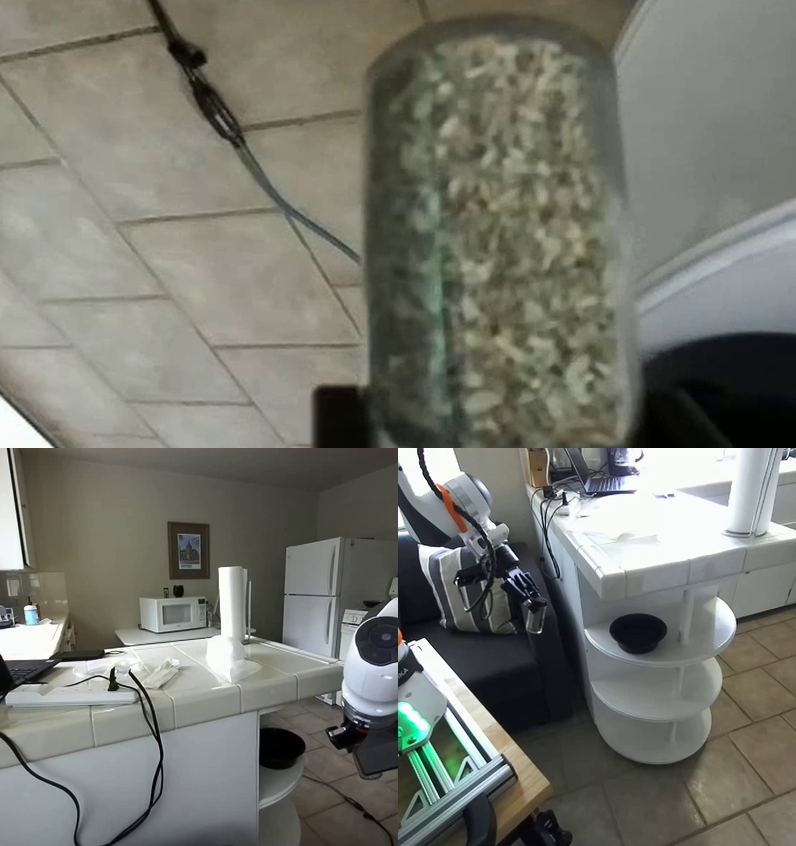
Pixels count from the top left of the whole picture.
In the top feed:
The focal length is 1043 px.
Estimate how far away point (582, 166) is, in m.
0.15
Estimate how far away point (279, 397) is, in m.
1.92
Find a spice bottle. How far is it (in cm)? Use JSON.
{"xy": [503, 255], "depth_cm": 14.0}
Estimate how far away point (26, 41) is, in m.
1.35
